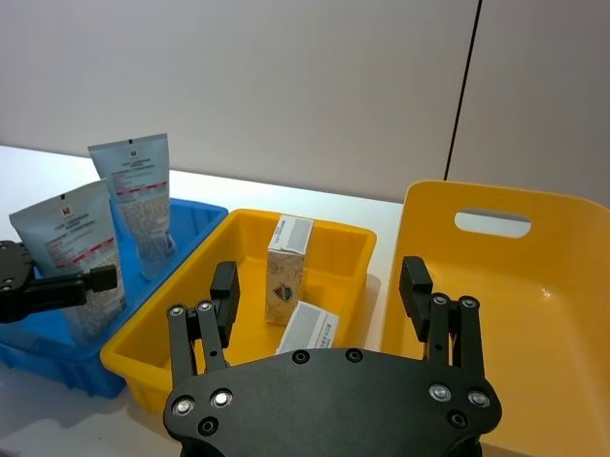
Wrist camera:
**Question:** How far does pixel (x=353, y=263) lie from the point of view of this shot?
**Answer:** Close to 43.8 centimetres.

**Question:** How far does pixel (x=33, y=129) lie from the point of view of this shot?
**Answer:** Close to 74.5 centimetres.

**Question:** How far does pixel (x=301, y=361) lie from the point of view of this shot?
**Answer:** Close to 11.9 centimetres.

**Question:** How far does pixel (x=44, y=440) lie from the point of view of this shot?
**Answer:** Close to 30.0 centimetres.

**Question:** How far does pixel (x=407, y=232) lie from the point of view of this shot?
**Answer:** Close to 43.1 centimetres.

